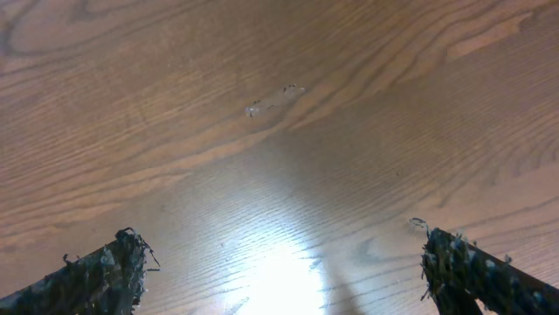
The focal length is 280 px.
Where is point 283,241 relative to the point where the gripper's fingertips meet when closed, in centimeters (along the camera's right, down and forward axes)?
(0.9, 8.4, 29.8)

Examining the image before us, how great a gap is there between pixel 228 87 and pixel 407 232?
0.313 m

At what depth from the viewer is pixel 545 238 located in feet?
1.287

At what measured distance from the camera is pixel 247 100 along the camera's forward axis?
0.371 meters

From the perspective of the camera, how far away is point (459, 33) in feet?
1.184

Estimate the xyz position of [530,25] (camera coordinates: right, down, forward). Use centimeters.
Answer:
(32.4, -16.6, 36.0)

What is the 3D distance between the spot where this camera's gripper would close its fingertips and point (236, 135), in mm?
293

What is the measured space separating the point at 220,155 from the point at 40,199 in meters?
0.257

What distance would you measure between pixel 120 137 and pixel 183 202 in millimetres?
120

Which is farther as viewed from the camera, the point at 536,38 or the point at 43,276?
the point at 43,276

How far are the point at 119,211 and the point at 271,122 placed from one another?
0.792 feet

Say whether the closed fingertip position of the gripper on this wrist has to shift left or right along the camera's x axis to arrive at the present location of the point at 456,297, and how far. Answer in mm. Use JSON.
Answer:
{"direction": "right", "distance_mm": 53}

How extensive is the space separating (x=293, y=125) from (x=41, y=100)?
0.335m

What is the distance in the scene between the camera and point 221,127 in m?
0.375

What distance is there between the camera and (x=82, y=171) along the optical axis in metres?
0.381

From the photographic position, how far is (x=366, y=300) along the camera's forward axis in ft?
1.325

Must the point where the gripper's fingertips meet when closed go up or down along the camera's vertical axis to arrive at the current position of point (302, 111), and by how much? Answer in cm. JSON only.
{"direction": "up", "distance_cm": 9.3}

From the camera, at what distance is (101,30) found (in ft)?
1.183

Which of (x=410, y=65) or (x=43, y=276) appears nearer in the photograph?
(x=410, y=65)

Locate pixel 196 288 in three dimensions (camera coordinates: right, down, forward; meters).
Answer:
(-0.115, 0.187, 0.401)

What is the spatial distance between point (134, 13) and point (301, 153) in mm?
279

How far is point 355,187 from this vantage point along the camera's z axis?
1.259 feet

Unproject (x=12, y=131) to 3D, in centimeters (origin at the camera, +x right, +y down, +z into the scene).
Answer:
(-35.3, -3.3, 37.5)

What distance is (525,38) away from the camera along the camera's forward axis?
0.362m
